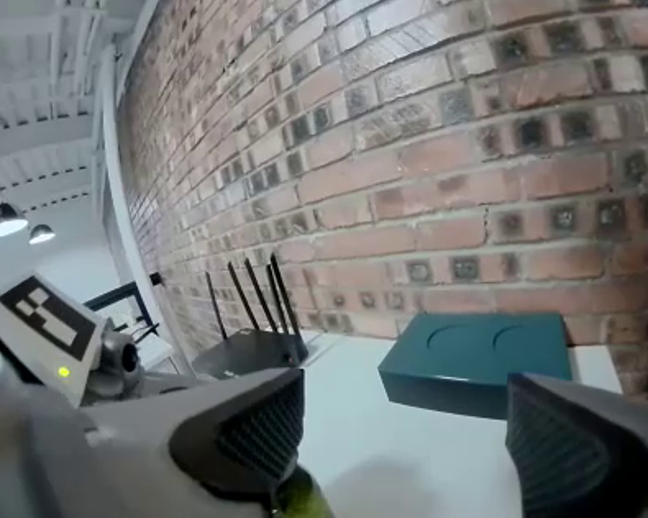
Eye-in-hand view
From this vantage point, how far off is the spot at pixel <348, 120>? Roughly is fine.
0.39 meters from the camera.
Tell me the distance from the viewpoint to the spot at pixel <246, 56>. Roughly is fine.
It's about 0.52 meters away.
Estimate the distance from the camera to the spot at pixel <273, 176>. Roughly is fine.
Roughly 0.56 meters.
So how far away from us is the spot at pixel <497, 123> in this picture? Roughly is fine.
I'd estimate 0.24 meters.
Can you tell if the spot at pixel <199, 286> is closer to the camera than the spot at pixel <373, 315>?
No
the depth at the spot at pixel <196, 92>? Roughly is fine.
The depth is 0.72 meters.
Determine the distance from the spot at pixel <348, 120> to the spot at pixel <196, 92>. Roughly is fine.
About 0.64 meters.
